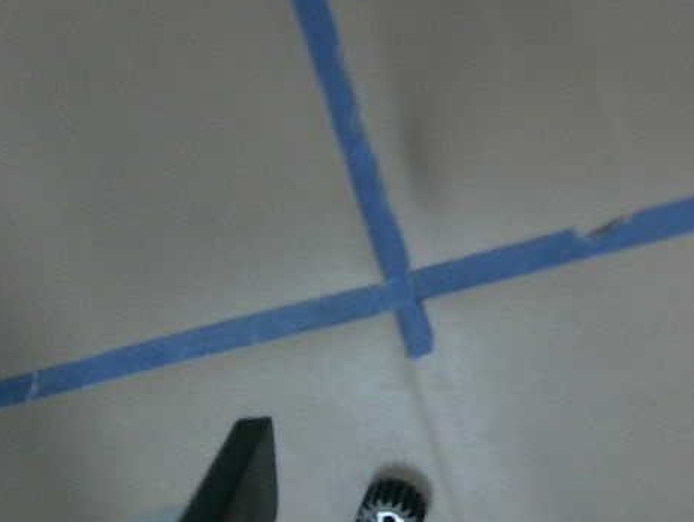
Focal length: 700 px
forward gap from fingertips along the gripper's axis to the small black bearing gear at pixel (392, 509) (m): 0.059
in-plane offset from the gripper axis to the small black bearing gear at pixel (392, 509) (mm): 24 left, 56 down
